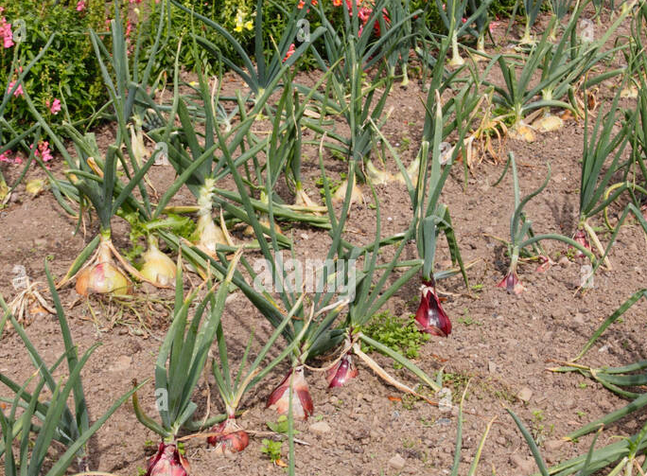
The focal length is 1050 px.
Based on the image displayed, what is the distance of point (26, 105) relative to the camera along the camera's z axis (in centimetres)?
412

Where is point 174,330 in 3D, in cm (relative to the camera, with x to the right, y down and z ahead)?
(-35, 22, 245)

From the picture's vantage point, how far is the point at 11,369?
119 inches

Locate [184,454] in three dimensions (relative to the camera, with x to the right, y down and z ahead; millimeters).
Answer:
(-365, 570, 2717)

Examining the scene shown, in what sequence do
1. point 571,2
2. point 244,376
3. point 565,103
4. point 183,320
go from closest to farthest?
point 183,320
point 244,376
point 565,103
point 571,2

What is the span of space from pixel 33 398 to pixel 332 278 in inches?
36.3

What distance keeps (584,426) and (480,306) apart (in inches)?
27.2

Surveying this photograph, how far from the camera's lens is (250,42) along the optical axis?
15.8 ft

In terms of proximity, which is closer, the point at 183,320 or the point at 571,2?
the point at 183,320

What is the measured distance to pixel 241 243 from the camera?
3.61 metres

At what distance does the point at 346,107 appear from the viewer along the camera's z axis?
3.91 m

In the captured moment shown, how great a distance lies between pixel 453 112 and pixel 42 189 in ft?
5.25

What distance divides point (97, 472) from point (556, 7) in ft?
10.9

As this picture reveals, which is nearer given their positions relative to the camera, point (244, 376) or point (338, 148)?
point (244, 376)

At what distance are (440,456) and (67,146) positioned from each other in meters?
2.31

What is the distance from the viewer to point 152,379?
9.71ft

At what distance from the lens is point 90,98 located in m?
4.26

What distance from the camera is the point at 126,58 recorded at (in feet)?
12.3

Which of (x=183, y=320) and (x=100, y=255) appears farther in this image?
(x=100, y=255)

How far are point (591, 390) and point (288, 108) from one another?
141 cm

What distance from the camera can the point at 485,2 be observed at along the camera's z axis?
180 inches

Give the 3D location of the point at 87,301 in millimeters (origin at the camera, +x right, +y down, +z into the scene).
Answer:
(-742, 199, 3275)

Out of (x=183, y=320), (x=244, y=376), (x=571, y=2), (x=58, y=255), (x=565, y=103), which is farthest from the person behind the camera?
(x=571, y=2)
